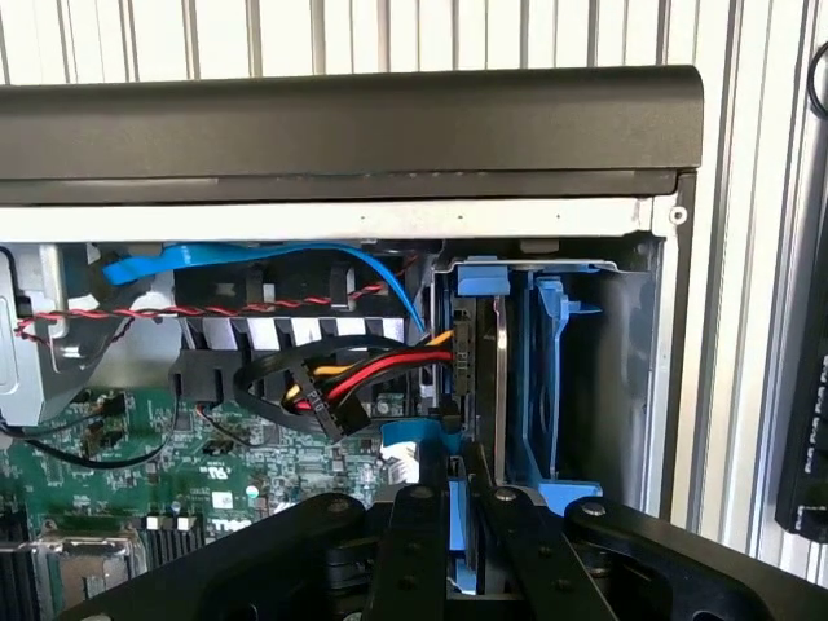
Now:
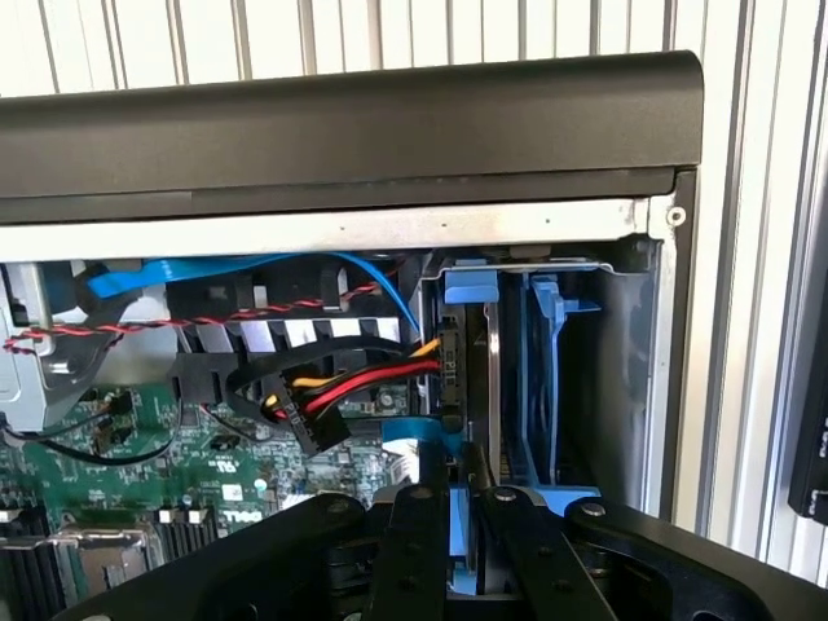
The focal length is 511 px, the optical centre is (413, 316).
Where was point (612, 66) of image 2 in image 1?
[620, 76]
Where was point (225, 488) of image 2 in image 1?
[215, 495]
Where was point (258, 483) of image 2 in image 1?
[249, 490]
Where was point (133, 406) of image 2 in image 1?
[126, 409]
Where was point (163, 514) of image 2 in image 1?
[151, 520]
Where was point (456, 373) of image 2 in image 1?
[467, 364]
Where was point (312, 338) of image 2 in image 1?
[317, 337]
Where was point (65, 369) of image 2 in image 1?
[76, 353]
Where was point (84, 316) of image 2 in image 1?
[96, 303]
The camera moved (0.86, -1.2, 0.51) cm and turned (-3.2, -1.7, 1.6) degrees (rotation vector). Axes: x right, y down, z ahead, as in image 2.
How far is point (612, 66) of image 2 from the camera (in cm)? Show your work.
Same point in image 1: (620, 76)
Lens distortion: small
Corrected for the turn = (620, 76) rotated by (3.2, 1.7, -1.6) degrees = (637, 31)
Disparity in y = 31 - 66 = -35 px
Pixels from centre = 31 - 316 = -285 px
Depth = (focal length * move down - pixels from centre * move ahead) / disparity = (511 * (-1.2) - (-285) * 0.51) / (-35) = (-613.2 - (-145.35)) / (-35) = -467.85 / (-35) = 13.4 cm
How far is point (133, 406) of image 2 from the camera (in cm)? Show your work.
Same point in image 1: (126, 409)
Lens distortion: small
Corrected for the turn = (126, 409) rotated by (3.2, 1.7, -1.6) degrees = (150, 386)
Disparity in y = 386 - 406 = -20 px
Pixels from centre = 386 - 316 = 70 px
Depth = (focal length * move down - pixels from centre * move ahead) / disparity = (511 * (-1.2) - 70 * 0.51) / (-20) = (-613.2 - 35.7) / (-20) = -648.9 / (-20) = 32.4 cm
